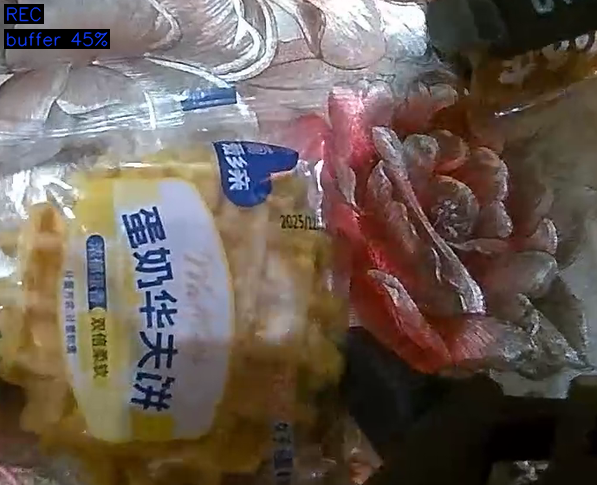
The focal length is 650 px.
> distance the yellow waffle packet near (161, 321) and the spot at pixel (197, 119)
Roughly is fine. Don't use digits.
Three inches
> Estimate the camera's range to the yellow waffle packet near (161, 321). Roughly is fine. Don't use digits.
Five inches
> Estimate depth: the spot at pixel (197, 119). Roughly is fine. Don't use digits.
Seven inches
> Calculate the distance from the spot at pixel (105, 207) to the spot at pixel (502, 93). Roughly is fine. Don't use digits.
Five inches
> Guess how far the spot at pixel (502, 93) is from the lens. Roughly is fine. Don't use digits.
Eight inches
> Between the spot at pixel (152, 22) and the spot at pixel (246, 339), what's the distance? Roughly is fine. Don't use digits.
Four inches
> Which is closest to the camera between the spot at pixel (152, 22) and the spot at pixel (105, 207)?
The spot at pixel (105, 207)
